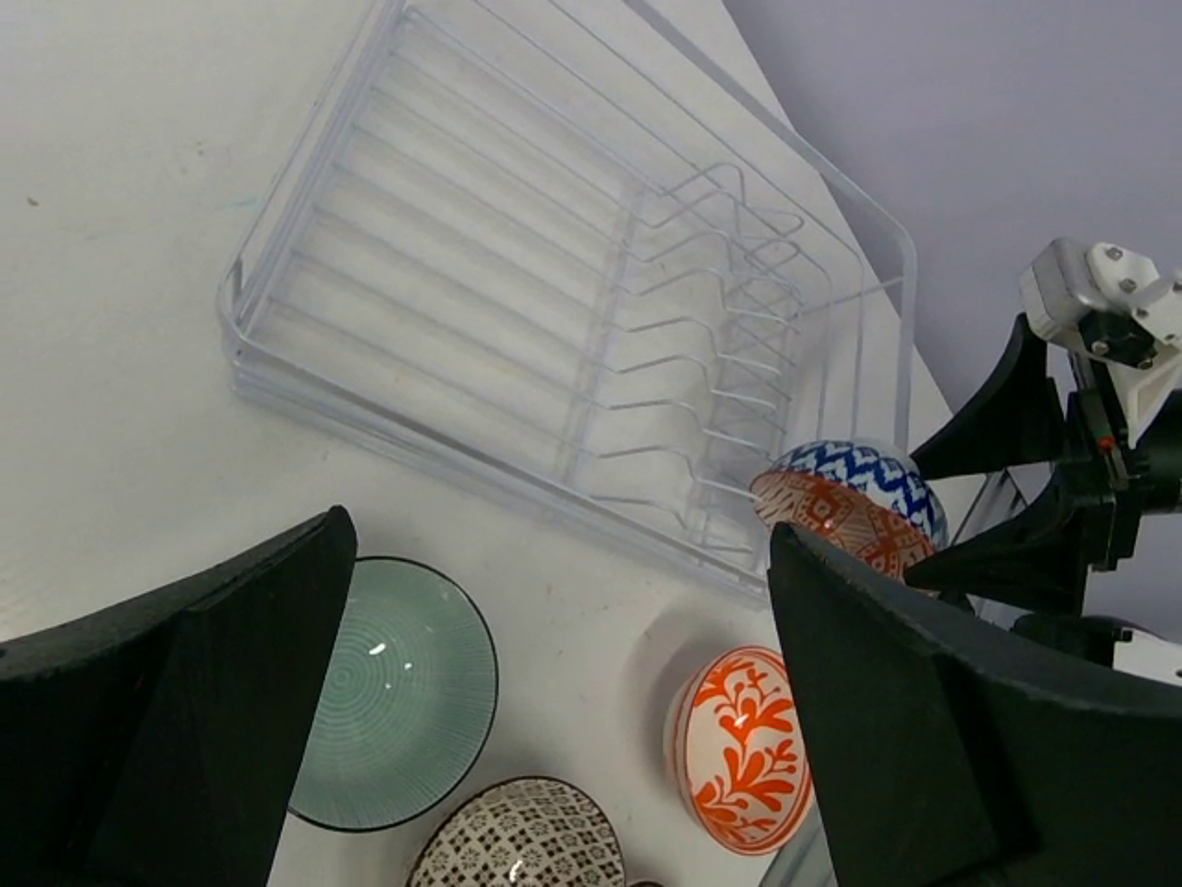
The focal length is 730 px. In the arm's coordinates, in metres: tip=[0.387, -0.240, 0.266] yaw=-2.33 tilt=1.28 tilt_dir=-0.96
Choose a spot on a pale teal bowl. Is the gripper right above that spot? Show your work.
Pale teal bowl: pixel (409, 697)
Spot straight below the gripper: (288, 623)
Error right in the image ~ 0.057 m
Error up in the image ~ -0.033 m
Image right, in the arm's axes = (cos(yaw), sin(yaw)) = (cos(-2.33), sin(-2.33)) = (-0.688, -0.725)
Image up, in the arm's axes = (-sin(yaw), cos(yaw)) = (0.725, -0.688)
Move = error right * image right + error up * image up = 0.057 * (-0.688, -0.725) + (-0.033) * (0.725, -0.688) = (-0.063, -0.019) m
Target = tip + move = (0.387, -0.240) + (-0.063, -0.019) = (0.324, -0.259) m
Length of the move = sqrt((-0.063)**2 + (-0.019)**2) = 0.066 m
Lined up (within 0.02 m)? 0.066 >= 0.02, so no
